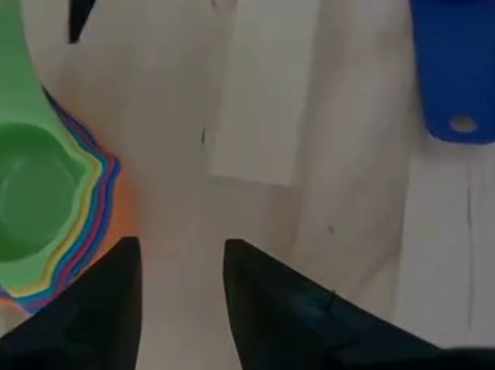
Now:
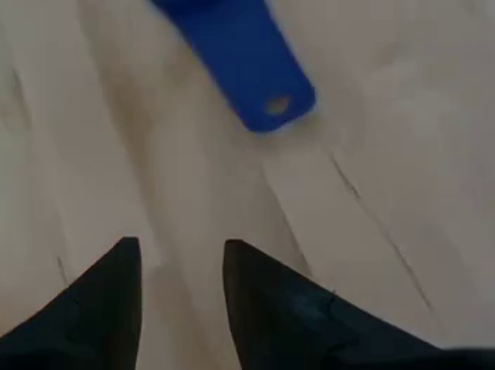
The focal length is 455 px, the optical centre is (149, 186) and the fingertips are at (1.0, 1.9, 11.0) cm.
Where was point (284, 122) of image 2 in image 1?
[460, 141]
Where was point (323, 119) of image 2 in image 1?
[485, 154]
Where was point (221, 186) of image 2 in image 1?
[368, 160]
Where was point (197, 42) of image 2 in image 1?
[420, 28]
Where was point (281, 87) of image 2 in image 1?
[474, 112]
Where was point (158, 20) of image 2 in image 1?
out of view
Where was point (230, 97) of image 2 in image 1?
[422, 92]
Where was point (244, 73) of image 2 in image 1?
[448, 80]
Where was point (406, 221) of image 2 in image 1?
out of view
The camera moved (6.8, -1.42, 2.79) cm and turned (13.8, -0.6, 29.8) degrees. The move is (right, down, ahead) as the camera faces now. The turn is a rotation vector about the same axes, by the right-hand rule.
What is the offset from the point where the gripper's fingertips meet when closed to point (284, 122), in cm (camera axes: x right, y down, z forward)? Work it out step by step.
In image 1: (460, 141)
Lens distortion: small
Without the rotation = (460, 141) rotated by (-13.8, 0.6, -29.8) degrees = (421, 100)
Shift in x = 421 - 284 = 137 px
Pixels from centre = 421 - 149 = 272 px
Depth = (focal length · move right - pixels from centre · move ahead) / shift = (455 · 6.8 - 272 · 2.79) / 137 = (3094 - 758.88) / 137 = 2335.12 / 137 = 17.0 cm
Right of the camera = (x - centre x) · depth / focal length = (284 - 149) · 17.0 / 455 = 5.0 cm
Down from the camera = (y - centre y) · depth / focal length = (122 - 186) · 17.0 / 455 = -2.4 cm
Offset = (right, down, depth) - fingertips = (5.0, -2.4, 17.0) - (1.0, 1.9, 11.0) = (4.0, -4.3, 6.0) cm
Between the fingers? no
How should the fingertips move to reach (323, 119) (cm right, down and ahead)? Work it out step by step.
In image 1: (485, 154)
Lens distortion: small
Without the rotation = (485, 154) rotated by (-13.8, 0.6, -29.8) degrees = (450, 98)
Shift in x = 450 - 323 = 127 px
Pixels from centre = 450 - 149 = 301 px
Depth = (focal length · move right - pixels from centre · move ahead) / shift = (455 · 6.8 - 301 · 2.79) / 127 = (3094 - 839.79) / 127 = 2254.21 / 127 = 17.7 cm
Right of the camera = (x - centre x) · depth / focal length = (323 - 149) · 17.7 / 455 = 6.8 cm
Down from the camera = (y - centre y) · depth / focal length = (119 - 186) · 17.7 / 455 = -2.6 cm
Offset = (right, down, depth) - fingertips = (6.8, -2.6, 17.7) - (1.0, 1.9, 11.0) = (5.8, -4.5, 6.7) cm
Between the fingers? no
